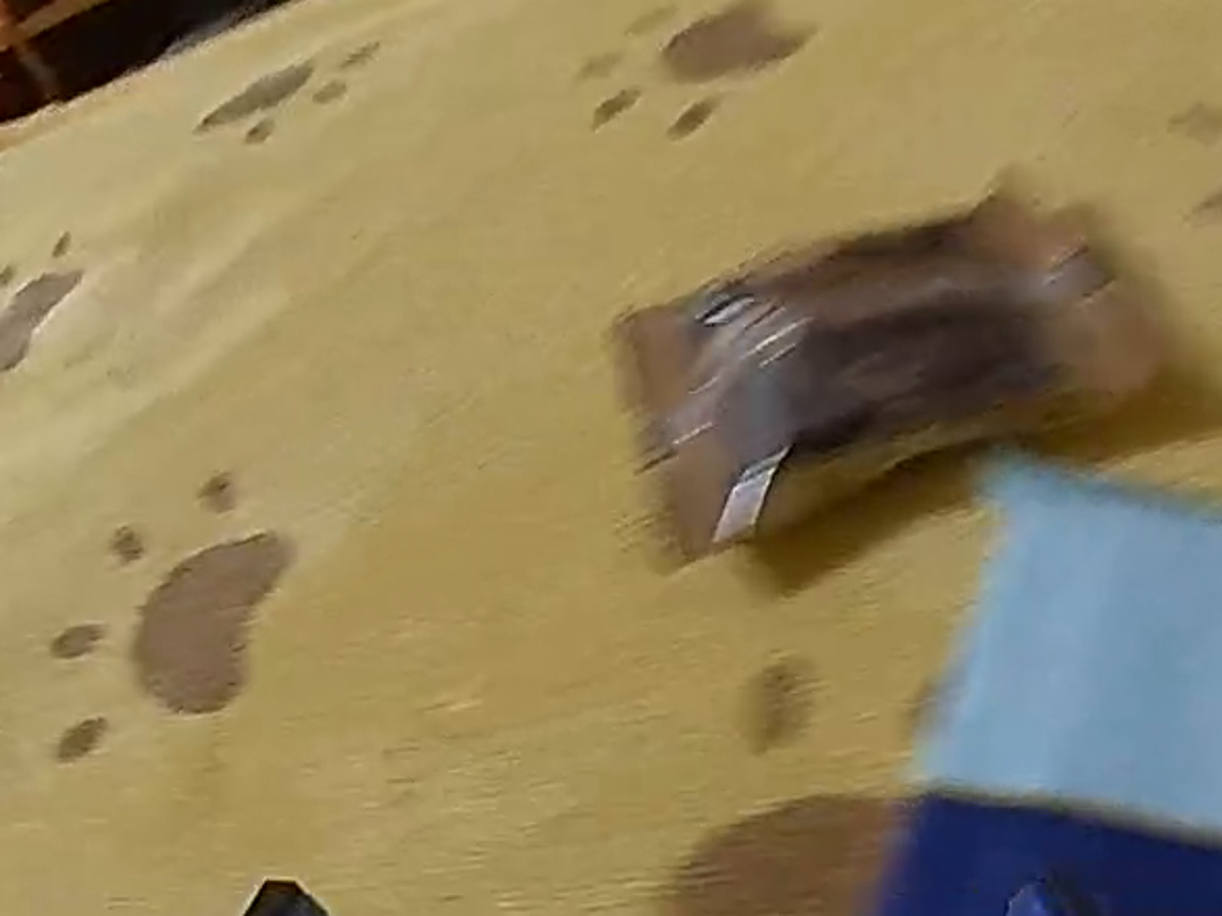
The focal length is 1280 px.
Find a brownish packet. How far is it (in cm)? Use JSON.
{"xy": [889, 373], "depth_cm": 19.4}
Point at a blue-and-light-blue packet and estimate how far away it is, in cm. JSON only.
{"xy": [1118, 800], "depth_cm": 14.6}
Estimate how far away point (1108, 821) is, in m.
0.145
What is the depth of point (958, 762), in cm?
15.9
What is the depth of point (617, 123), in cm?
30.3
